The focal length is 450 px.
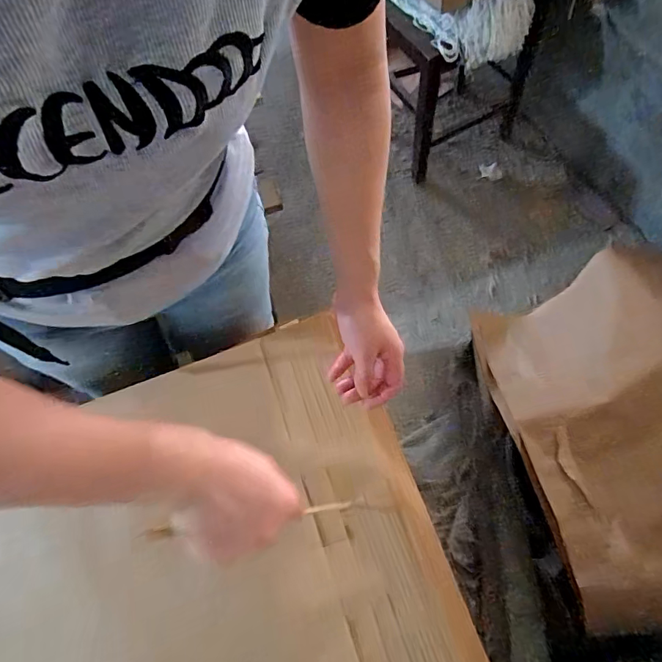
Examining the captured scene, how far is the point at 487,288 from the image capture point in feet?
4.27

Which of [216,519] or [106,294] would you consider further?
[106,294]

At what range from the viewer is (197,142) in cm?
24.4

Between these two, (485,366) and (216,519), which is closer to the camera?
(216,519)

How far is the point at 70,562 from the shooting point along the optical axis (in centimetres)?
47.5

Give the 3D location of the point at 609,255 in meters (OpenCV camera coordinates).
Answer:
(0.728, -0.199, 1.124)

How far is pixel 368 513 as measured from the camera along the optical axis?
1.592 feet

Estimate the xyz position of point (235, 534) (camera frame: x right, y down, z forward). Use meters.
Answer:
(-0.067, 0.144, 0.332)

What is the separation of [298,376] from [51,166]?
0.39 meters

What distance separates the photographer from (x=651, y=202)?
1.18 m

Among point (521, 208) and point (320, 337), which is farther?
point (521, 208)

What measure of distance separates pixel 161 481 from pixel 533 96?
61.82 inches

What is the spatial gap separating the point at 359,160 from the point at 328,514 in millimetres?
360

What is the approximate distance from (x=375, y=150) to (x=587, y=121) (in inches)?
49.60

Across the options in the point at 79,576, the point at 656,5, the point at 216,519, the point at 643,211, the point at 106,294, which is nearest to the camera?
the point at 216,519

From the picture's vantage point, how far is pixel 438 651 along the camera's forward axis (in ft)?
1.39

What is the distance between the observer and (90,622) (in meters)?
0.46

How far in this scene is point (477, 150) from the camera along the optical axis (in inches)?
59.46

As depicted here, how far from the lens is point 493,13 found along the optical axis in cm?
101.0

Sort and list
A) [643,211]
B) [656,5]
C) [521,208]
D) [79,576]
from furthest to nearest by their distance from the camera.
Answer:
[521,208] → [643,211] → [656,5] → [79,576]

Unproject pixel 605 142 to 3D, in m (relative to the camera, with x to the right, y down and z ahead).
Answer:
(0.818, -0.562, 1.266)

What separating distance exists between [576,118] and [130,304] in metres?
1.45

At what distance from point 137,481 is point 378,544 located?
0.884 feet
